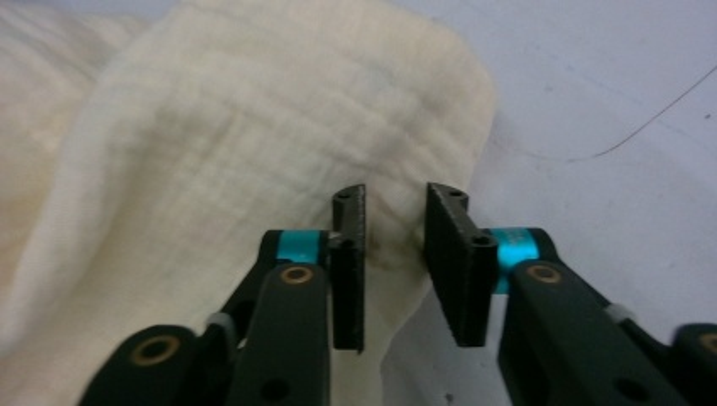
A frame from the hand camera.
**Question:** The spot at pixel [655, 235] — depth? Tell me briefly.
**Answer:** The estimated depth of the spot at pixel [655, 235] from the camera is 3.9 inches.

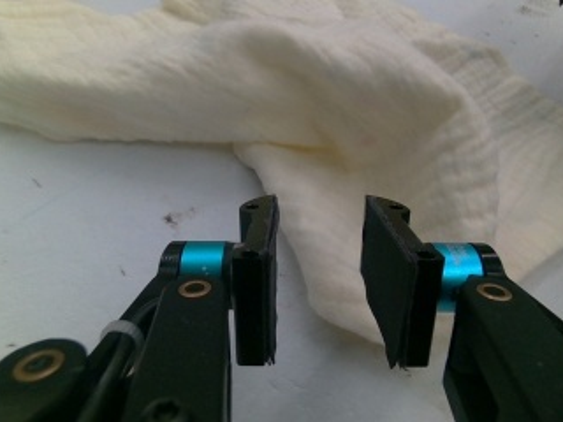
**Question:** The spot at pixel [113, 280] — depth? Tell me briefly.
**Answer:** The estimated depth of the spot at pixel [113, 280] from the camera is 5.4 inches.

